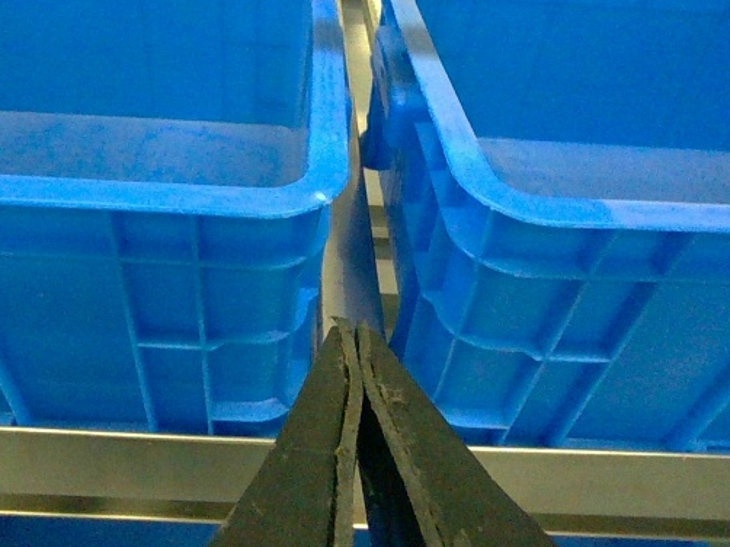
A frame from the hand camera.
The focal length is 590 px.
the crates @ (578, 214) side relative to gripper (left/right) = right
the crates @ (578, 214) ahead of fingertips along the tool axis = 0.096 metres
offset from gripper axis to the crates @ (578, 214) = 0.085 metres right, then 0.029 metres down
